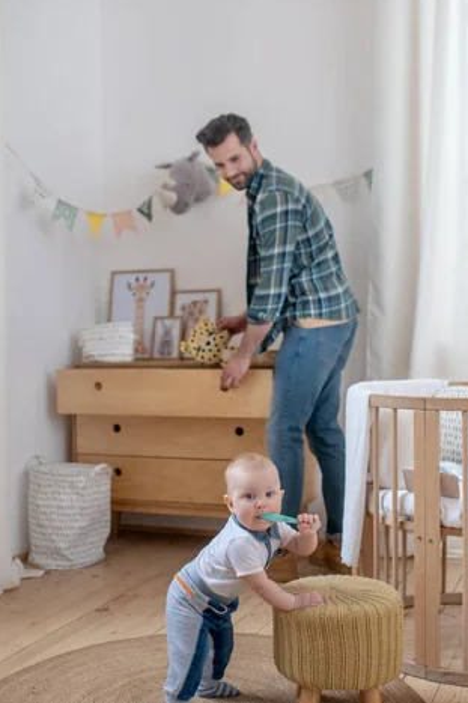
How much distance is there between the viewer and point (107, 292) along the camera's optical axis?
3.77 m

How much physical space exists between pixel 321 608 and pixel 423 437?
0.46m

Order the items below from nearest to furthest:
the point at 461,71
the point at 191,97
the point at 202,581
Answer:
the point at 202,581 → the point at 461,71 → the point at 191,97

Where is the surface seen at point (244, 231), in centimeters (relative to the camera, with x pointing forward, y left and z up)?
(354, -4, 45)

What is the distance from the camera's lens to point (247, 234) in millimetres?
3550

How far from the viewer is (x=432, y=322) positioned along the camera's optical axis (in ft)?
10.1

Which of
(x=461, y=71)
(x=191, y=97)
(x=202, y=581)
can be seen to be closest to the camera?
(x=202, y=581)

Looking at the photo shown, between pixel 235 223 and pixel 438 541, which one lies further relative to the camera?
pixel 235 223

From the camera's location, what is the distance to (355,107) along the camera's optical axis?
3383 millimetres

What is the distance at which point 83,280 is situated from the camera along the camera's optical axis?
12.0ft

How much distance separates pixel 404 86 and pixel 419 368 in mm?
941

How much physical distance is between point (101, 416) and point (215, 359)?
524mm

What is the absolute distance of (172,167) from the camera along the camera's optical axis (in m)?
3.56

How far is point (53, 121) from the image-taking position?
11.3 ft

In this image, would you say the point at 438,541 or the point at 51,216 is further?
the point at 51,216

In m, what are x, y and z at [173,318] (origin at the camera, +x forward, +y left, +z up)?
(3.58, 0.23, 0.12)

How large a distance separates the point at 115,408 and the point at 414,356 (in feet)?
3.40

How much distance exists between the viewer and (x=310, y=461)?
3.25 meters

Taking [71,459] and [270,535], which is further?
[71,459]

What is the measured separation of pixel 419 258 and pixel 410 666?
1502 mm

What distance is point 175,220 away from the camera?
12.0 ft

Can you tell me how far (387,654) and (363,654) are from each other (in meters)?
0.05

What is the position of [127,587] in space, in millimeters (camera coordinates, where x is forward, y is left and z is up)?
(2852, 317, -702)
